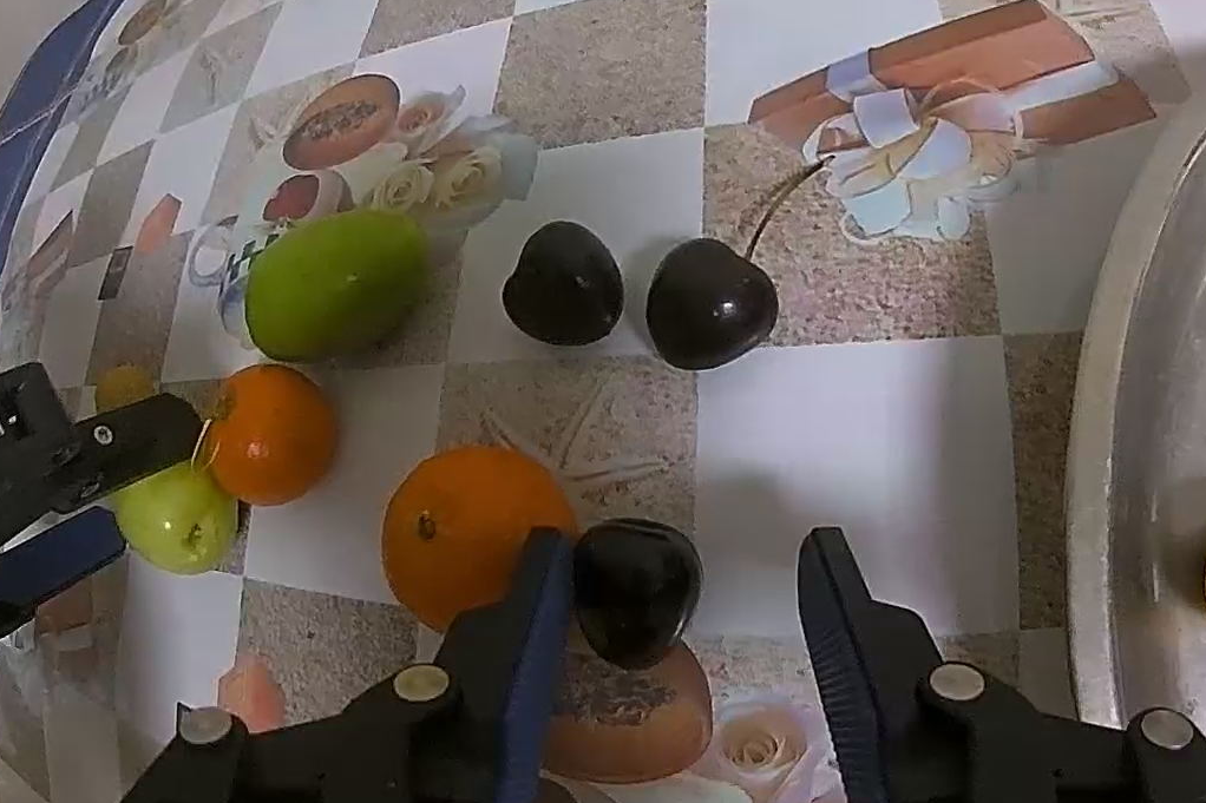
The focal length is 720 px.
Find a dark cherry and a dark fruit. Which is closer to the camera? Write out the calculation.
Dark cherry: pixel (712, 310), depth ~ 14.4 cm
Dark fruit: pixel (633, 571), depth ~ 12.2 cm
Compare the depths: 12.2 < 14.4
Closer to the camera: dark fruit
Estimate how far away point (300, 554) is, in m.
0.171
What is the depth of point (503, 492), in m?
0.131
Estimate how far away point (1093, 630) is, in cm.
9.2
